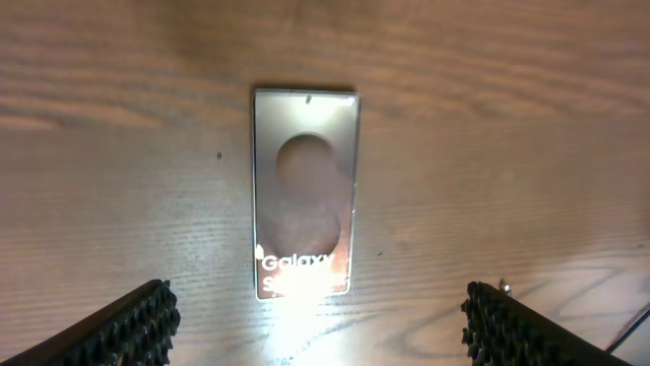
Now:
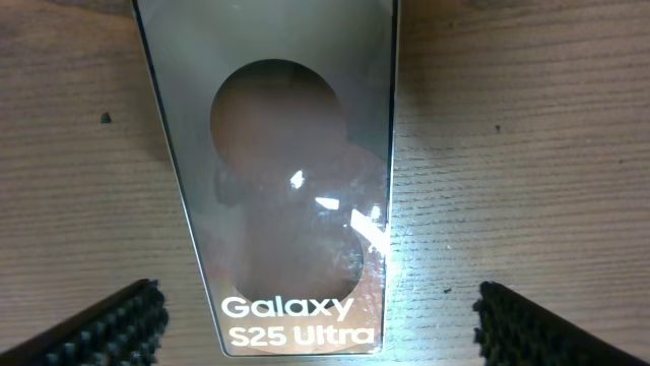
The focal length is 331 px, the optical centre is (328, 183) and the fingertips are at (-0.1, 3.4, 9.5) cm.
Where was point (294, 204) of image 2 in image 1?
[310, 200]
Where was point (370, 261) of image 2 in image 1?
[343, 232]
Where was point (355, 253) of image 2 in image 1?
[337, 227]
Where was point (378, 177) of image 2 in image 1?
[349, 188]
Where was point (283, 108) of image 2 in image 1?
[310, 155]
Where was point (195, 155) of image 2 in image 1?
[265, 175]
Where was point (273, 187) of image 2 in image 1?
[301, 191]
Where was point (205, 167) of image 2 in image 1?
[268, 181]
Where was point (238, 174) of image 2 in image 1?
[284, 185]
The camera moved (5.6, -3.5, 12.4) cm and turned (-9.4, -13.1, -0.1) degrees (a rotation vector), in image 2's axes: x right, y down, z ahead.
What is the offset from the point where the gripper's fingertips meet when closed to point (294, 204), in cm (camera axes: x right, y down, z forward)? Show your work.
Same point in image 1: (310, 200)
Lens distortion: small
With the camera's turn undone = (310, 200) rotated by (9.4, 13.1, 0.1) degrees = (387, 145)
Parallax in x = 387 - 294 = 93 px
Pixels from centre = 387 - 328 = 59 px
Depth = (focal length × move right - pixels from centre × move ahead) / parallax = (331 × 5.6 - 59 × 12.4) / 93 = (1853.6 - 731.6) / 93 = 1122 / 93 = 12.1 cm
Right of the camera = (x - centre x) × depth / focal length = (294 - 328) × 12.1 / 331 = -1.2 cm
Down from the camera = (y - centre y) × depth / focal length = (204 - 183) × 12.1 / 331 = 0.8 cm
Offset = (right, down, depth) - fingertips = (-1.2, 0.8, 12.1) - (-0.1, 3.4, 9.5) = (-1.1, -2.6, 2.6) cm
Between the fingers? no
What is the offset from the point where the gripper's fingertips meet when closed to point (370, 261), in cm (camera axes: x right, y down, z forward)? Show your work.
Same point in image 1: (343, 232)
Lens distortion: small
With the camera's turn undone = (343, 232) rotated by (9.4, 13.1, 0.1) degrees = (421, 178)
Parallax in y = 178 - 261 = -83 px
Pixels from centre = 178 - 183 = -5 px
Depth = (focal length × move down - pixels from centre × move ahead) / parallax = (331 × (-3.5) - (-5) × 12.4) / (-83) = (-1158.5 - (-62)) / (-83) = -1096.5 / (-83) = 13.2 cm
Right of the camera = (x - centre x) × depth / focal length = (370 - 328) × 13.2 / 331 = 1.7 cm
Down from the camera = (y - centre y) × depth / focal length = (261 - 183) × 13.2 / 331 = 3.1 cm
Offset = (right, down, depth) - fingertips = (1.7, 3.1, 13.2) - (-0.1, 3.4, 9.5) = (1.8, -0.3, 3.7) cm
Between the fingers? no
